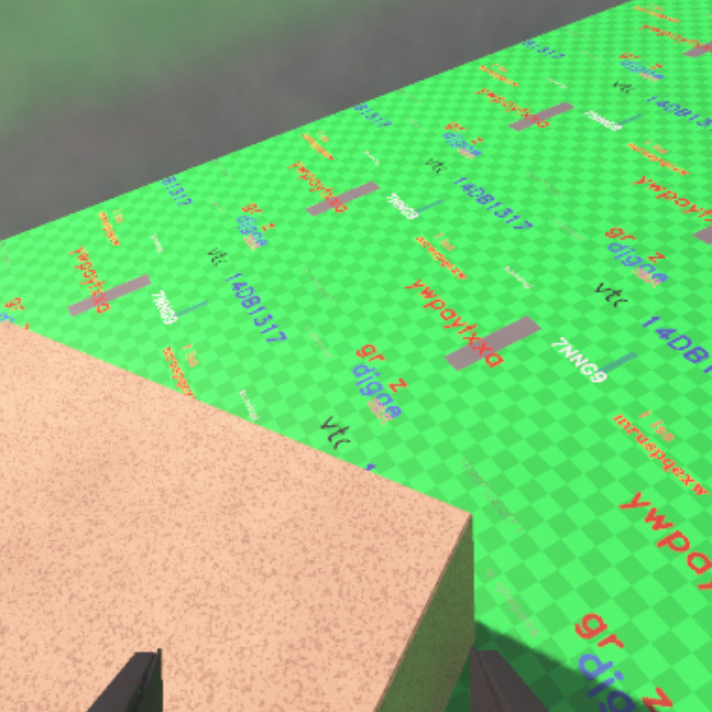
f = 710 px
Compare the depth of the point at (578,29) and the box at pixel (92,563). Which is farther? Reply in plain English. From the camera's viewpoint, the farther of the point at (578,29) and the box at pixel (92,563) is the point at (578,29).
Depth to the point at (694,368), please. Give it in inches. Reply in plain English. The estimated depth of the point at (694,368) from the camera is 13.9 in.
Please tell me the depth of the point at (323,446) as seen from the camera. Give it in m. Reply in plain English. Looking through the camera, the point at (323,446) is about 0.344 m away.
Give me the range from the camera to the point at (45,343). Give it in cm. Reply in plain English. The range from the camera to the point at (45,343) is 28.6 cm.
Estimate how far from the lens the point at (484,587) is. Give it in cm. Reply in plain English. The point at (484,587) appears at a camera distance of 29.0 cm.
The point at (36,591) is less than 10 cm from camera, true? No.
